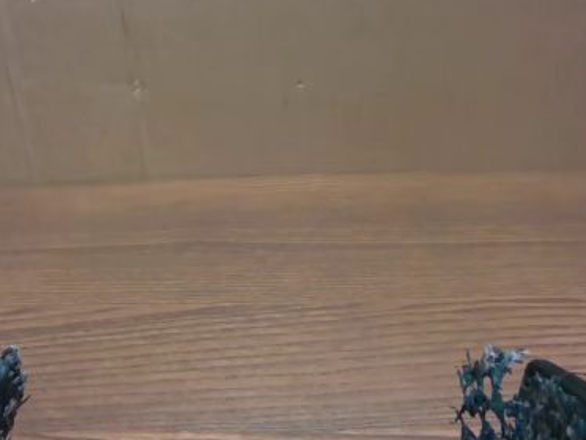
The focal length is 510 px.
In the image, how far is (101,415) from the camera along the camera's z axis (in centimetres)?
31.4

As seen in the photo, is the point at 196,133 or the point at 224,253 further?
the point at 196,133

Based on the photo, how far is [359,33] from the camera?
55.4 cm

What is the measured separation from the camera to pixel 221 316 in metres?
0.395

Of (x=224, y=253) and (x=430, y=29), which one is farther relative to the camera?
(x=430, y=29)

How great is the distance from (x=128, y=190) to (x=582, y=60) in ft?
1.764

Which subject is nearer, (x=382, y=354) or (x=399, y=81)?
(x=382, y=354)

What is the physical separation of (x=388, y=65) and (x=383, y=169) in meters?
0.125

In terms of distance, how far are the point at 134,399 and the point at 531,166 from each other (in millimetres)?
522

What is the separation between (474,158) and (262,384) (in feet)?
1.356

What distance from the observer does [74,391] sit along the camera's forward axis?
331 mm

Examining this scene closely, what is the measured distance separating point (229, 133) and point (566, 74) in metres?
0.388

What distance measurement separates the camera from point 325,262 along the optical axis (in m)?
0.455

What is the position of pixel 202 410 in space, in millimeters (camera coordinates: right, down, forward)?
(-56, 117, 316)

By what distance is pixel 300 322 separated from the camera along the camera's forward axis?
0.387 meters

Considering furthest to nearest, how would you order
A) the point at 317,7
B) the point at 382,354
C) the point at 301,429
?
the point at 317,7
the point at 382,354
the point at 301,429

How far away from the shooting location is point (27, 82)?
578 mm

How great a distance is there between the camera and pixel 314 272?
443mm

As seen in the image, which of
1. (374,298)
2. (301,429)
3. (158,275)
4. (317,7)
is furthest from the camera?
(317,7)

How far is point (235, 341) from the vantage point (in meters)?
0.370

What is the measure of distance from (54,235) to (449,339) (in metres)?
0.390

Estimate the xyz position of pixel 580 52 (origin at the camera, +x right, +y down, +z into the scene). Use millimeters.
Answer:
(315, -184, 562)

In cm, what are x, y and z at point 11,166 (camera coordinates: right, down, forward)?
(-35.5, -6.8, 62.6)
